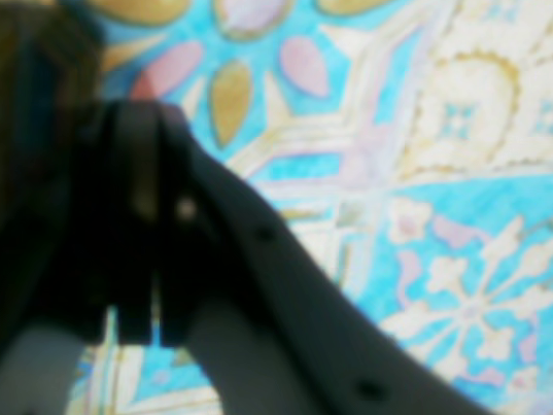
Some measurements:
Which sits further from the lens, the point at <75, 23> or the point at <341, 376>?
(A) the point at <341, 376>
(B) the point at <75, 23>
(B)
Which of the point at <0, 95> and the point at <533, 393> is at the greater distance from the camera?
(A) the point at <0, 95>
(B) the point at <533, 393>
(B)
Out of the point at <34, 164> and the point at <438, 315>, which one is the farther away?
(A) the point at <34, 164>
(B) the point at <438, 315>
(B)
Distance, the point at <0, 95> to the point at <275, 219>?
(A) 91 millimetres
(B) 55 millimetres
(B)
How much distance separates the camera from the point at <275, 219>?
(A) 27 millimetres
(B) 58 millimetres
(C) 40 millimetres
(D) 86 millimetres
(D)
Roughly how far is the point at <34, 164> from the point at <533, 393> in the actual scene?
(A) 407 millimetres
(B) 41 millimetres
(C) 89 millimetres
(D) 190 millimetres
(D)
